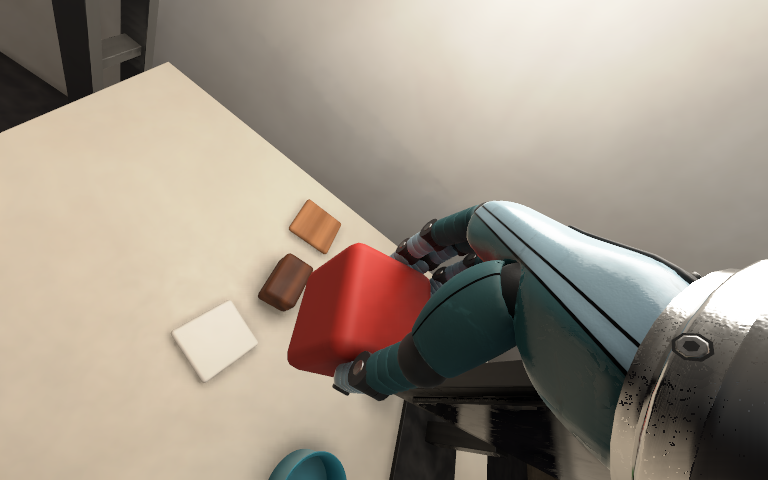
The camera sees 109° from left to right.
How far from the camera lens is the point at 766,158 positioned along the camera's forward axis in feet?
2.08

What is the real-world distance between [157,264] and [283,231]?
0.705ft

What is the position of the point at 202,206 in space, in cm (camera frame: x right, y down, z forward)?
(-32.4, -6.0, 49.5)

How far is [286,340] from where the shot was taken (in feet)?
1.65

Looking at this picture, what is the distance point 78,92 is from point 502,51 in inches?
39.16

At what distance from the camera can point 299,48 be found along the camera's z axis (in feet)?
2.33

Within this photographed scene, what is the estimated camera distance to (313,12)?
25.46 inches

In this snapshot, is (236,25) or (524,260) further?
(236,25)

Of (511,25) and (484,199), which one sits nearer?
(511,25)

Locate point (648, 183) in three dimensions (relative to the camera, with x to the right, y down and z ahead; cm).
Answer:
(70.5, -15.1, 74.0)

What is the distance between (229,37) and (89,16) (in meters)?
0.28

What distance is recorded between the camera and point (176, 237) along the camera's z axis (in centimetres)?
45.1

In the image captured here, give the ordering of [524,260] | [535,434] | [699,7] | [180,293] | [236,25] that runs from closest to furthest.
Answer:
1. [524,260]
2. [535,434]
3. [180,293]
4. [699,7]
5. [236,25]

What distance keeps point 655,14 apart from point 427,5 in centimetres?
42.5

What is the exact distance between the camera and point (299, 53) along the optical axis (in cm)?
72.0

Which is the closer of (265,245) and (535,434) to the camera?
(535,434)

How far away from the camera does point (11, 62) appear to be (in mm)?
970

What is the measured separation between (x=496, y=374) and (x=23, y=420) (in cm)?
50.1

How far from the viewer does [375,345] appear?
0.12 meters

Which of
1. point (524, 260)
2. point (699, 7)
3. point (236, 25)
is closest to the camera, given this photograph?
point (524, 260)

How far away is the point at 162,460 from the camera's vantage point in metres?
0.35

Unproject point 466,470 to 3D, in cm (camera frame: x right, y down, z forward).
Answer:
(19.5, 54.6, 65.7)

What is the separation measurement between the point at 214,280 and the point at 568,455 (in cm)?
57.3
